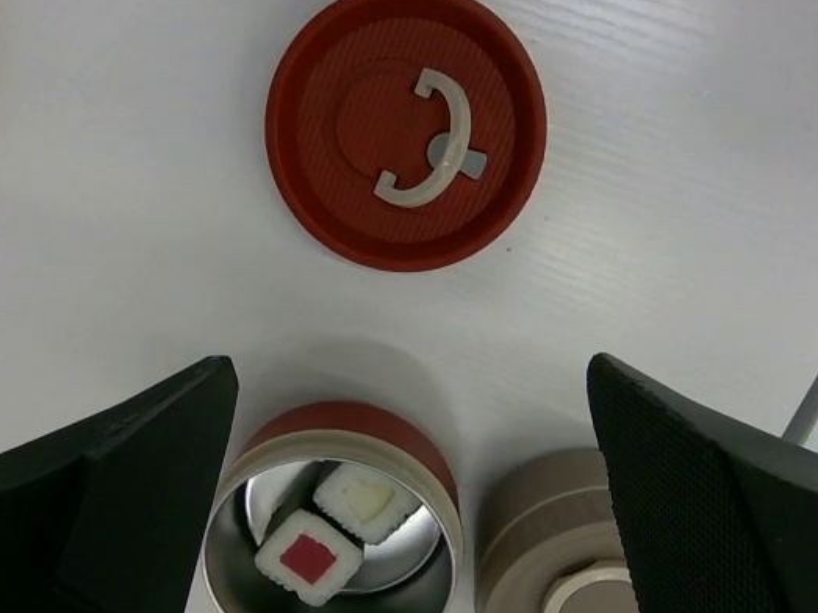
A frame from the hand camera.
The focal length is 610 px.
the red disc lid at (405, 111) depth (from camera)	245 millimeters.
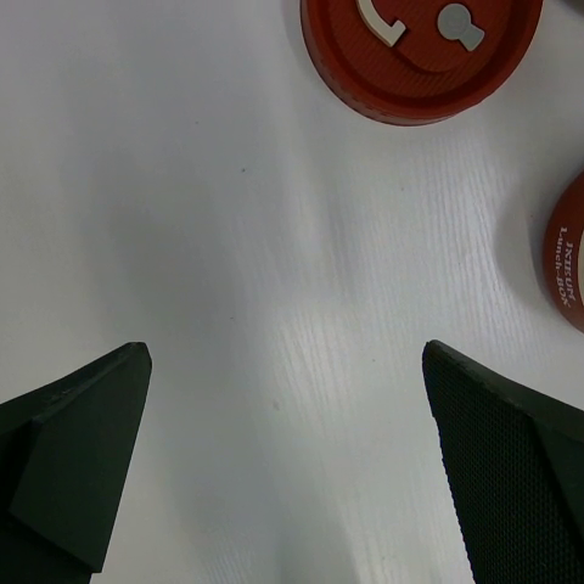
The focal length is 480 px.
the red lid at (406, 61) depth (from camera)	230 millimeters.
